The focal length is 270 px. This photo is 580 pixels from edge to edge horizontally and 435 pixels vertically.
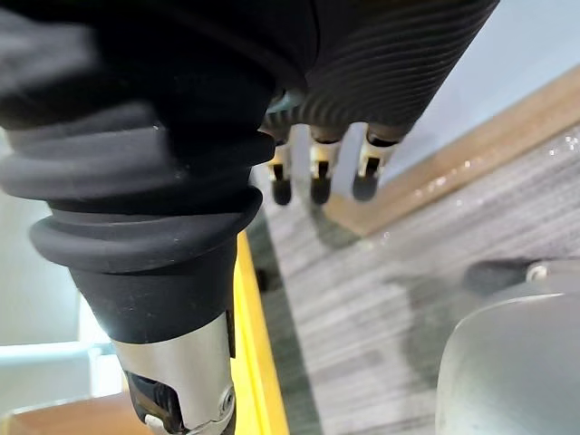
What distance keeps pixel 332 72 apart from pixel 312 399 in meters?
0.716

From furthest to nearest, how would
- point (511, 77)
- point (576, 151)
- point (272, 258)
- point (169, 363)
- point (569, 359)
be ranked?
1. point (272, 258)
2. point (576, 151)
3. point (511, 77)
4. point (569, 359)
5. point (169, 363)

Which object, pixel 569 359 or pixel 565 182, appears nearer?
pixel 569 359

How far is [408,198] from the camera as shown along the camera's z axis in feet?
1.902

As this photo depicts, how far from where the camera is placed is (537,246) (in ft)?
1.527

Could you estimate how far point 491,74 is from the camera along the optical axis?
12.41 inches

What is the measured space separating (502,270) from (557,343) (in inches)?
18.10

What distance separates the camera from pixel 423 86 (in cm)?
8.7

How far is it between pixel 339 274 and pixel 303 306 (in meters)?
0.129

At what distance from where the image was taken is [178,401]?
0.066 meters

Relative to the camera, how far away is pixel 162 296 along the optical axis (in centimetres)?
5.5

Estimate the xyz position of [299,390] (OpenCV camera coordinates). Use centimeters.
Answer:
(4.1, 38.7, 66.0)

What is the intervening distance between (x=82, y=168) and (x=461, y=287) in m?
0.613

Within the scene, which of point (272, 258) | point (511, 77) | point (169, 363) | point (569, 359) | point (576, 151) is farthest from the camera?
point (272, 258)

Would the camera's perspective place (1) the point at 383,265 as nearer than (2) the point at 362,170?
No

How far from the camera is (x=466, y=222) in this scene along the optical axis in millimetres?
532

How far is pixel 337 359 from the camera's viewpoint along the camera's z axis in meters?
0.624

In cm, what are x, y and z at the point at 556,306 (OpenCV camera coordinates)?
(13.2, 3.7, 12.9)

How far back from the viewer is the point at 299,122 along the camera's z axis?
10.1 cm

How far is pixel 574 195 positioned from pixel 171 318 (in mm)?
650

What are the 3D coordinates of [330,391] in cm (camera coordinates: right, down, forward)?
(10.8, 36.5, 62.0)

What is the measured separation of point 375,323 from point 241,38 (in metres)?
0.630

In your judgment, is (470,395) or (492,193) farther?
(492,193)
